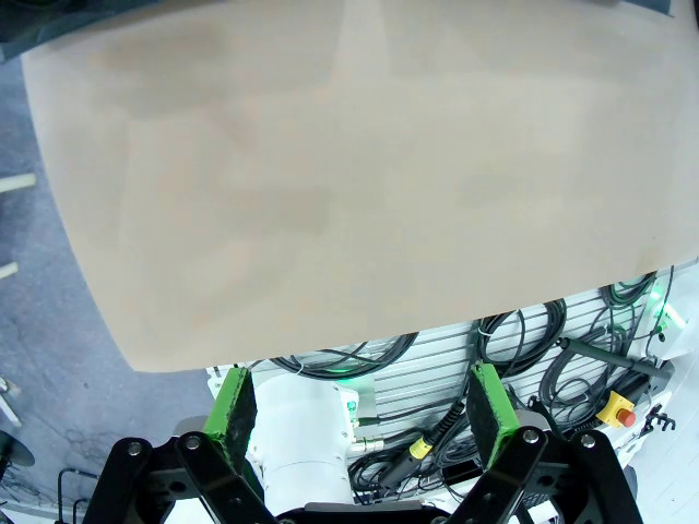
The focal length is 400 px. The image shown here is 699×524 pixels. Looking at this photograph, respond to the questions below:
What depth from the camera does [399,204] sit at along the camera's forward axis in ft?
0.987

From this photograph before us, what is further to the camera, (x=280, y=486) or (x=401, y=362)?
(x=401, y=362)

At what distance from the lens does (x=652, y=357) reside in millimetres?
735

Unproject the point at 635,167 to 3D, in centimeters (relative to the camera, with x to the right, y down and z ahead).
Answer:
(29.3, -9.9, 32.1)

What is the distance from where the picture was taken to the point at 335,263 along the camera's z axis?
0.317m

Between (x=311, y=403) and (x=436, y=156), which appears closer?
(x=436, y=156)

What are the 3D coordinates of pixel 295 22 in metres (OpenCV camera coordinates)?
(-0.035, -0.157, 0.222)

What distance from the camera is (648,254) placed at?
0.386 m

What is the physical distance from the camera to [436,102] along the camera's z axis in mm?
265

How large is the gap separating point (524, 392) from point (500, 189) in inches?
21.60

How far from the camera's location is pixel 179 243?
0.934ft

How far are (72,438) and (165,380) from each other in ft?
2.655

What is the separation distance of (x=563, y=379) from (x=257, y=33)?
803 mm

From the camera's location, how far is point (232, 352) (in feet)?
1.129

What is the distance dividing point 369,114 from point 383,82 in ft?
0.081

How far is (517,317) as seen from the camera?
58.5cm

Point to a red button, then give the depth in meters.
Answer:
(622, 413), 0.716 meters
